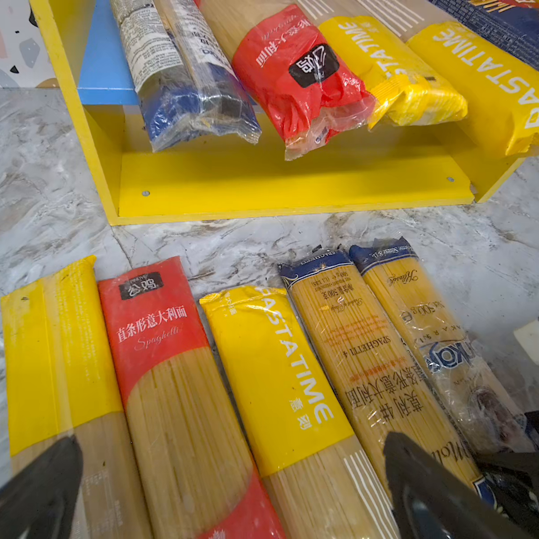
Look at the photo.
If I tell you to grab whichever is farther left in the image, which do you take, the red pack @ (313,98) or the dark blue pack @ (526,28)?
the red pack
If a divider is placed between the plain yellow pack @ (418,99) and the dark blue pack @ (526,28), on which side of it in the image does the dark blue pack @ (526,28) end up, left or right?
right
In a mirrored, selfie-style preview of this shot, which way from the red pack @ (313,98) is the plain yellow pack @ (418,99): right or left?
left
